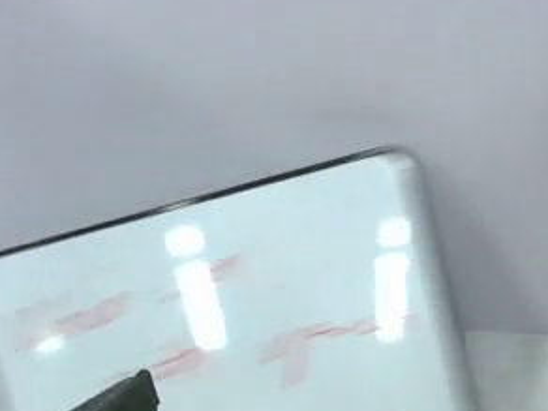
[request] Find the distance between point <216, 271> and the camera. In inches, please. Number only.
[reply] 24.4
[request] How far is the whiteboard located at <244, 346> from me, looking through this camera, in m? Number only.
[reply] 0.615
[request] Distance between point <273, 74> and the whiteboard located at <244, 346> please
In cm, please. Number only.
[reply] 22.2
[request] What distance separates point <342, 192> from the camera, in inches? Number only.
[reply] 23.1
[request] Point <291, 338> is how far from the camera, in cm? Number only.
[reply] 60.3
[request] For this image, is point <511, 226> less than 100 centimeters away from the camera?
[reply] yep
